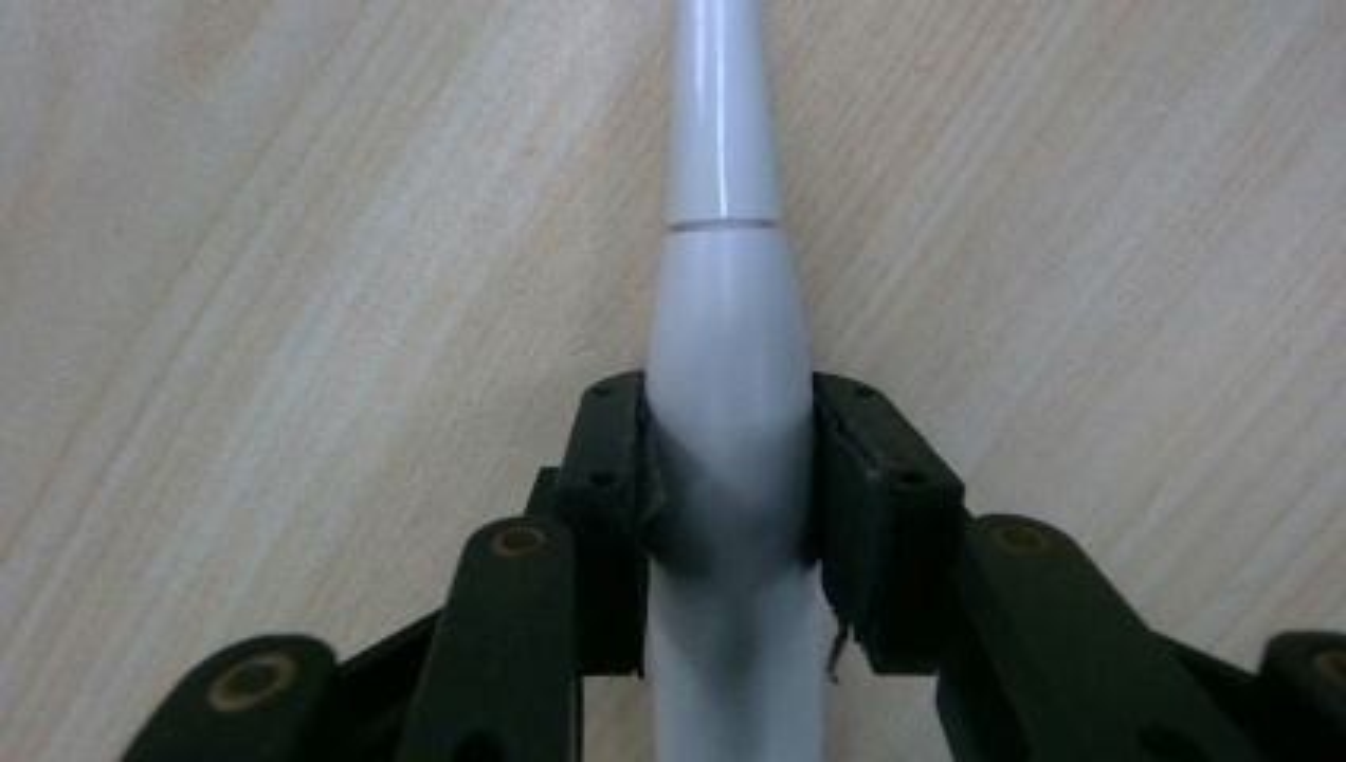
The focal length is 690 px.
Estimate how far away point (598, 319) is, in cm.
10.8
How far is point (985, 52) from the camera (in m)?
0.104
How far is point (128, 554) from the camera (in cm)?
11.1
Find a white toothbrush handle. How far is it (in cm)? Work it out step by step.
Location: (728, 395)
Edge pixels: (645, 382), (810, 380)
Span in the image = √((810 - 645)² + (382 - 380)²) = 165 px
Actual span ≈ 2.0 cm
Depth = focal length × actual span / span in the image = 690 × 2.0 / 165 = 8.4 cm
